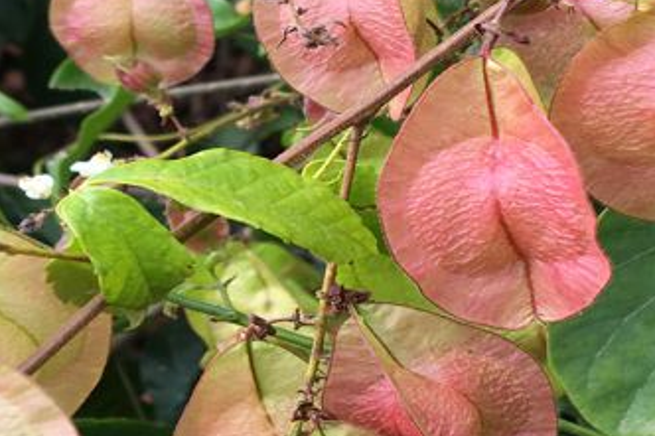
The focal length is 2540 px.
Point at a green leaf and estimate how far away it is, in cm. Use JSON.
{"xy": [257, 200], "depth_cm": 32.4}
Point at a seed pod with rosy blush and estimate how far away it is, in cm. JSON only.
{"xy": [131, 14], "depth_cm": 41.9}
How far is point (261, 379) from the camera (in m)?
0.349
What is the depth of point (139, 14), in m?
0.419
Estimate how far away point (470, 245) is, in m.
0.331
